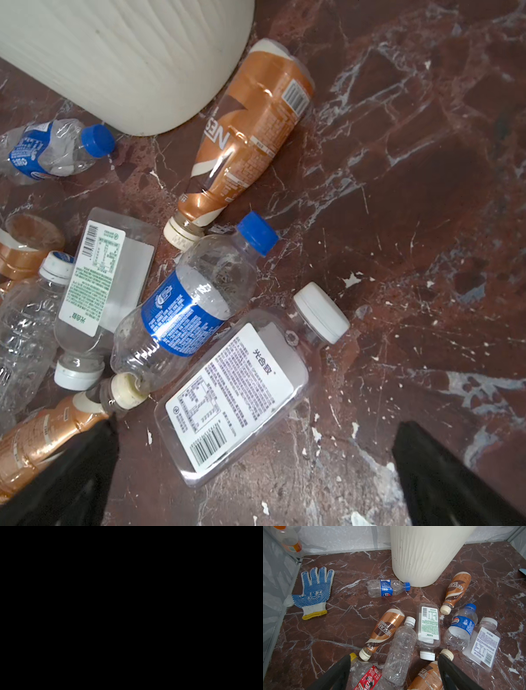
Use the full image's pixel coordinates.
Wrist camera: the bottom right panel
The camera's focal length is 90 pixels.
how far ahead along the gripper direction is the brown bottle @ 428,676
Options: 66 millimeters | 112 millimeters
66 millimeters
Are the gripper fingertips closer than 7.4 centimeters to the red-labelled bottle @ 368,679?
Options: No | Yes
No
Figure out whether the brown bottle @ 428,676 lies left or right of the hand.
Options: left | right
right
